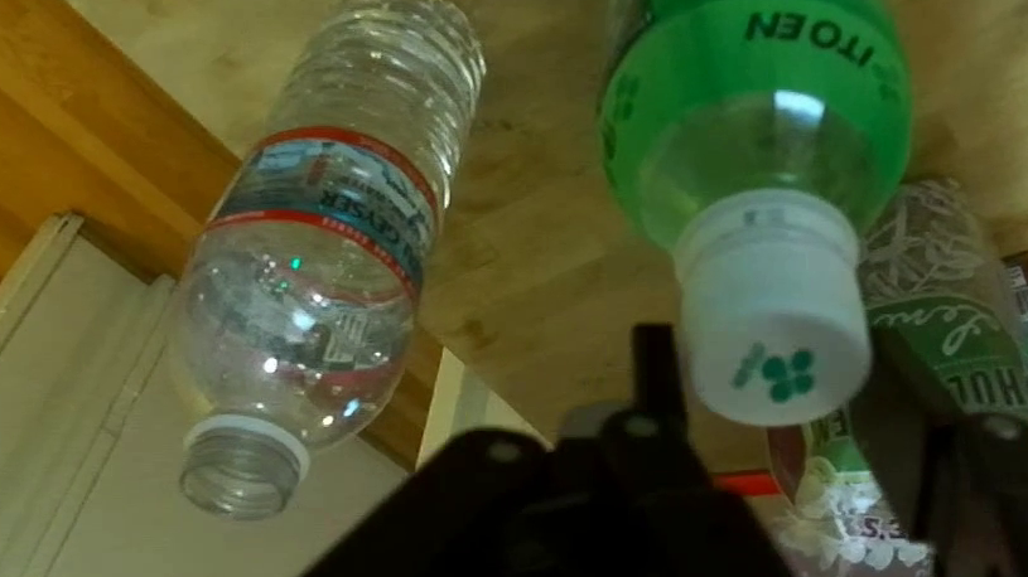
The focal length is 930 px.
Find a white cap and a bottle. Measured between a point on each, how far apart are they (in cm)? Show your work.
White cap: at (768, 247), depth ≈ 14.8 cm
Bottle: at (303, 279), depth ≈ 23.1 cm
Offset across the image ≈ 10.1 cm
Depth offset = 23.1 - 14.8 = 8.3 cm
Total distance = √(offset across the image² + depth offset²) = √(10.1² + 8.3²) = 13.1 cm
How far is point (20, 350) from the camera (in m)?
1.544
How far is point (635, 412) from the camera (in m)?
0.129
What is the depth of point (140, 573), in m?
1.593
